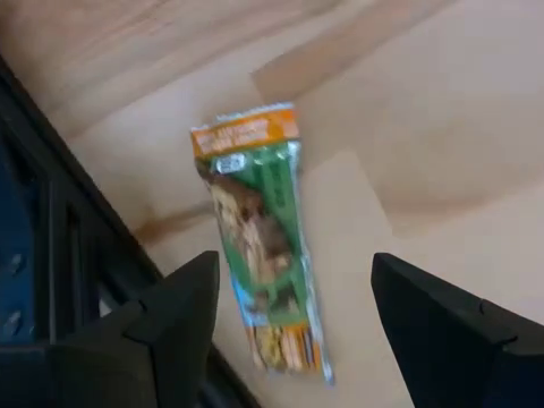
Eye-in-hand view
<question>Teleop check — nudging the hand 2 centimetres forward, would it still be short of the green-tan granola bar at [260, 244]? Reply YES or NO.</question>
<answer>YES</answer>
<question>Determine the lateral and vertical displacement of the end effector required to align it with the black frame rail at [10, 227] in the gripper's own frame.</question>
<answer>9.8 centimetres left, then 0.7 centimetres up</answer>
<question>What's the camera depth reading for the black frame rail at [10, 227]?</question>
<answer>12.4 centimetres</answer>
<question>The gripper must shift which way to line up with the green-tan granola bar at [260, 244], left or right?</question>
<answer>left</answer>
